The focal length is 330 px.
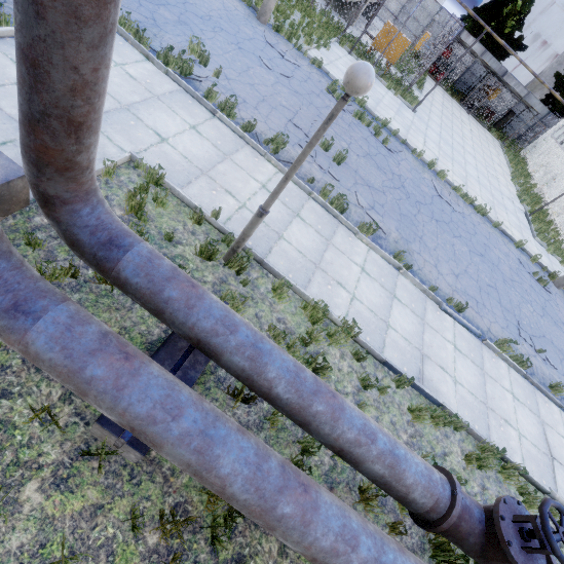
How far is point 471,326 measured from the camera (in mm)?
8942

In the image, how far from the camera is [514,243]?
15619mm

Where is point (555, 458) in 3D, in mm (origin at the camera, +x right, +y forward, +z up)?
(6272, 7856, -4069)

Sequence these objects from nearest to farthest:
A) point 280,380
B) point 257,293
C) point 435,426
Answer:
point 280,380 → point 257,293 → point 435,426

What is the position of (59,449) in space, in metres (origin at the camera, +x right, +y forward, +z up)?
(-2.23, 3.17, -1.67)

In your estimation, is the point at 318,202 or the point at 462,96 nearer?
the point at 318,202

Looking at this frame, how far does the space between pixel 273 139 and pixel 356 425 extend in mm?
7284

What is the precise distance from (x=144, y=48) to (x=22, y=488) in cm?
874

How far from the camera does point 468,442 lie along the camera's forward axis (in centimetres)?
661

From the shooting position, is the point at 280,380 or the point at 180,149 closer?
the point at 280,380

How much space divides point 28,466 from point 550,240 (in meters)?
24.0

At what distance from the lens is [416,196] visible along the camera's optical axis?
12.3 m

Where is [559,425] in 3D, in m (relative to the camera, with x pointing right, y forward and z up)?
(7.20, 8.89, -3.75)

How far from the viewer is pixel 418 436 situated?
5956 millimetres

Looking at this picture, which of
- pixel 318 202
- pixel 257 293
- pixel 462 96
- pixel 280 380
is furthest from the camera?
pixel 462 96

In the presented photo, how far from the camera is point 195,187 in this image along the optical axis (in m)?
6.24

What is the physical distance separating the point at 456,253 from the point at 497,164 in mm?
17924

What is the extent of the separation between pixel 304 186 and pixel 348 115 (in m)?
6.79

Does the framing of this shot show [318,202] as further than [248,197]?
Yes

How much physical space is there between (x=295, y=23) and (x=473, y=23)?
27896mm

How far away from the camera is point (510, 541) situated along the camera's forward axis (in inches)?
144

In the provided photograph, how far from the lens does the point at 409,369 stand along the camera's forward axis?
681cm

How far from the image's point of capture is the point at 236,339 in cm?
345
